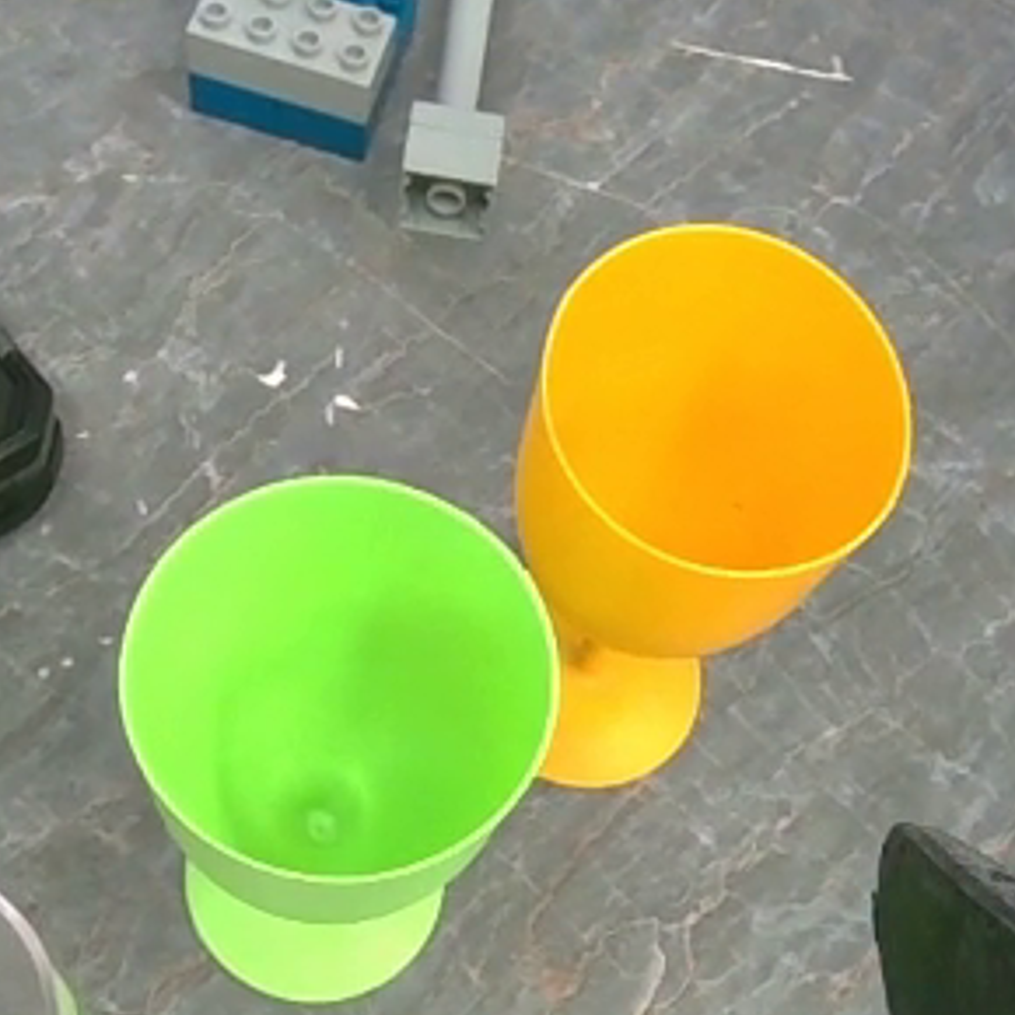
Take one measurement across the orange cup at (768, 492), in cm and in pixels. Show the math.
Actual size ≈ 8.4 cm
Endpoints: (518, 518), (904, 479)
Size in pixels = √((904 - 518)² + (518 - 479)²) = 388 px
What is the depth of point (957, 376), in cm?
52.9
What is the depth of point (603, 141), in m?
0.55
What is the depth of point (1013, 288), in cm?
54.5
